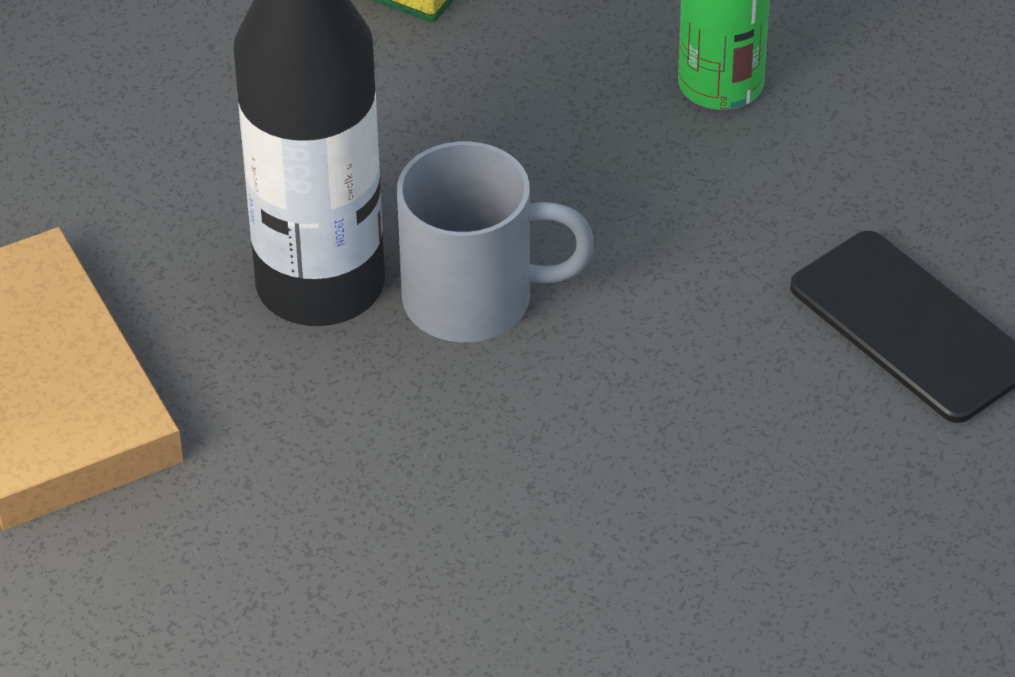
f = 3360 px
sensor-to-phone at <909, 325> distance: 1.93 meters
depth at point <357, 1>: 2.13 meters
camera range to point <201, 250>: 1.98 meters
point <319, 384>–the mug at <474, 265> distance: 0.11 meters
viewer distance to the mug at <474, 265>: 1.89 meters
